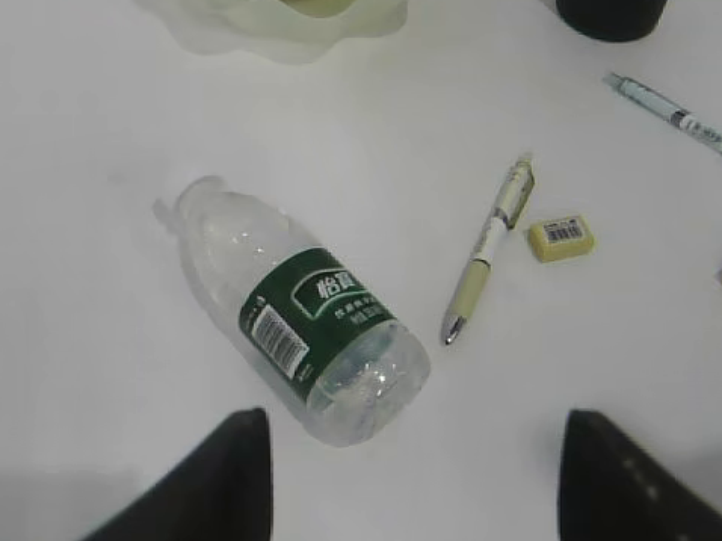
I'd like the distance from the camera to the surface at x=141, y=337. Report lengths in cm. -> 39.0cm.
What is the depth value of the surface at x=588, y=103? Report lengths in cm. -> 49.7cm.
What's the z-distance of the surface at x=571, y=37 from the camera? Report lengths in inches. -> 21.0in.
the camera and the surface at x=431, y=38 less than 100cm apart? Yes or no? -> Yes.
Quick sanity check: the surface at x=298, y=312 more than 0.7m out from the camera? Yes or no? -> No.
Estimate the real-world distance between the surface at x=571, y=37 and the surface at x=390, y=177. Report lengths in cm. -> 19.2cm.
